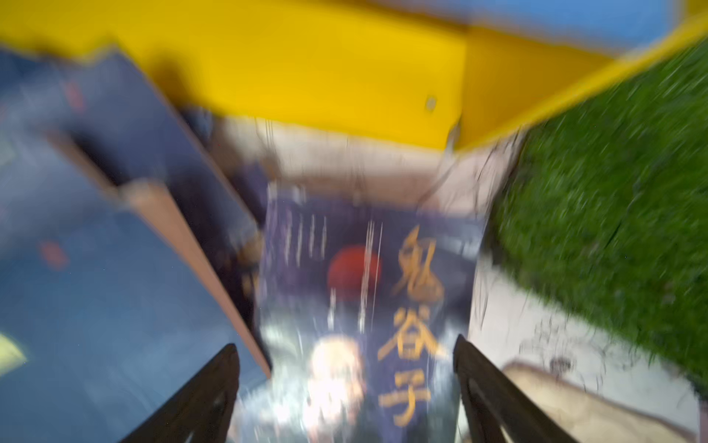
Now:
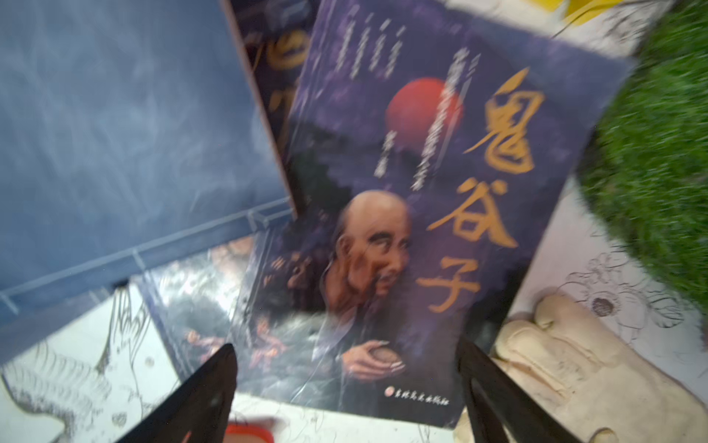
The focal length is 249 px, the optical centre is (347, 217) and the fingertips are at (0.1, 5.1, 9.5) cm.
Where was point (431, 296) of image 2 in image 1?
[394, 410]
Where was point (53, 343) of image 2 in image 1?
out of view
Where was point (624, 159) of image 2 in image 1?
[532, 244]
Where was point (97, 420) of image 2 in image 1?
out of view
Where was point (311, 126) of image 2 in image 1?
[273, 304]
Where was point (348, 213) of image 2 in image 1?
[312, 361]
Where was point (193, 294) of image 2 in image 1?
out of view
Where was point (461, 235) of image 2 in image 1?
[405, 354]
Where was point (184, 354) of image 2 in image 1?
out of view
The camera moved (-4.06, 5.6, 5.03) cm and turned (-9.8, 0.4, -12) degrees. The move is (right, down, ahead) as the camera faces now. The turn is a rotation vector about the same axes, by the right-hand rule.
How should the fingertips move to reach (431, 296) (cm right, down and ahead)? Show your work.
Match in image 1: (394, 410)
Lens distortion: small
With the camera's turn undone = (394, 410) rotated by (9.8, -0.4, 12) degrees = (355, 354)
Parallax in x = 355 - 431 = -76 px
Pixels from centre = 355 - 347 = 8 px
Depth = (focal length * move right - pixels from centre * move ahead) / parallax = (249 * (-4.06) - 8 * 5.03) / (-76) = (-1010.94 - 40.24) / (-76) = -1051.18 / (-76) = 13.8 cm
Right of the camera: about 4.7 cm
Down from the camera: about 4.1 cm
Offset = (right, down, depth) - fingertips = (4.7, 4.1, 13.8) - (0.1, 5.1, 9.5) = (4.6, -1.0, 4.3) cm
Would the fingertips close on that exact spot? no
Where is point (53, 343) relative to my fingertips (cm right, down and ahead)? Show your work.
Match in image 1: out of view, so can't triangulate
Depth by eye: about 14.0 cm
Right of the camera: about -16.6 cm
Down from the camera: about 6.6 cm
Offset = (right, down, depth) - fingertips = (-16.6, 6.6, 14.0) - (0.1, 5.1, 9.5) = (-16.7, 1.5, 4.5) cm
Would the fingertips close on that exact spot? no
